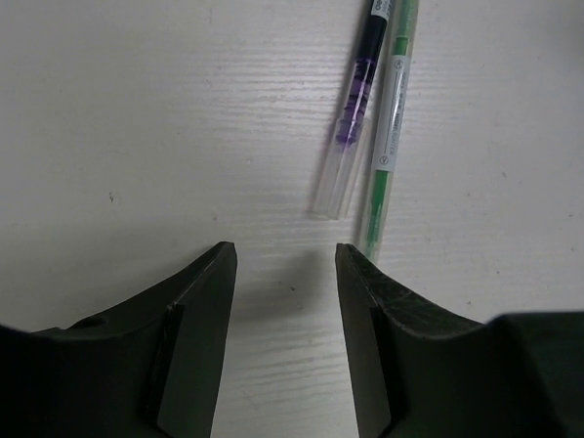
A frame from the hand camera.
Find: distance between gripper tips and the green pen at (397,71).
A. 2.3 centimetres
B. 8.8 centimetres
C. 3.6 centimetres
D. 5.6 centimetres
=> B
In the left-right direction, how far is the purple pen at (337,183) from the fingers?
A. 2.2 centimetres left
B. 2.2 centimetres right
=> B
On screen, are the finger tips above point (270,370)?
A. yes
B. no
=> A
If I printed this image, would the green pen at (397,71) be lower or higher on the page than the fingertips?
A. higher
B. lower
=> A
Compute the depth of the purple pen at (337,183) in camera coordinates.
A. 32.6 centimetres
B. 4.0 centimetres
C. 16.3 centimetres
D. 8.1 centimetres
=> C
